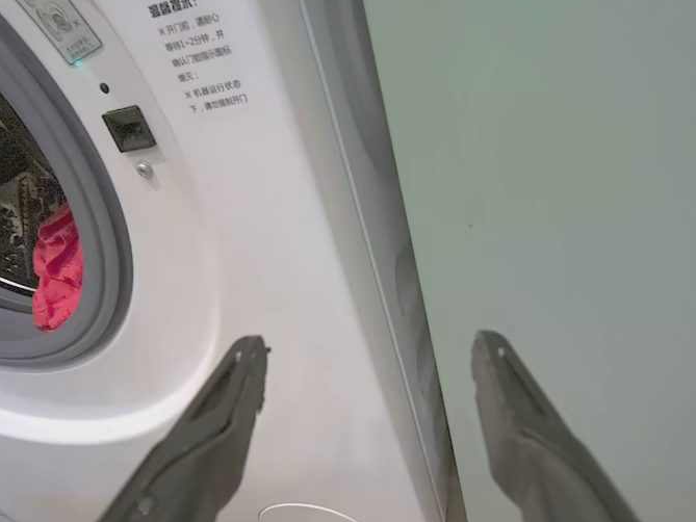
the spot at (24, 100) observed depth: 10.8 in
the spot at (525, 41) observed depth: 8.0 in
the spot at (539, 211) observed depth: 9.7 in
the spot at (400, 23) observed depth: 8.2 in
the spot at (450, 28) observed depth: 8.1 in
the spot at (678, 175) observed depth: 8.8 in
